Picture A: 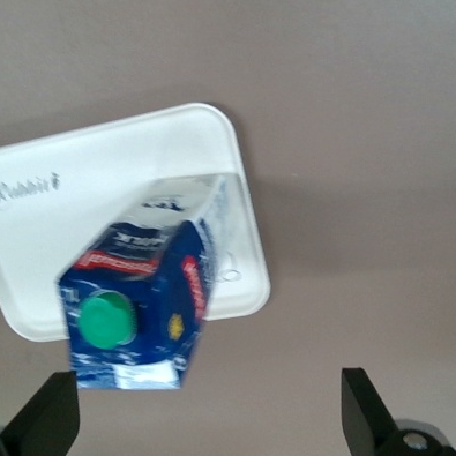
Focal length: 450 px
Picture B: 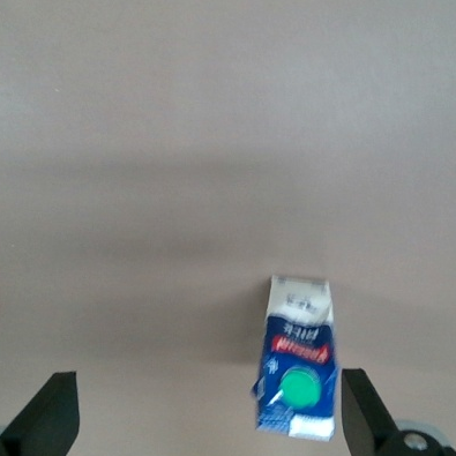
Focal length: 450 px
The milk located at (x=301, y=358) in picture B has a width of 0.071 metres.
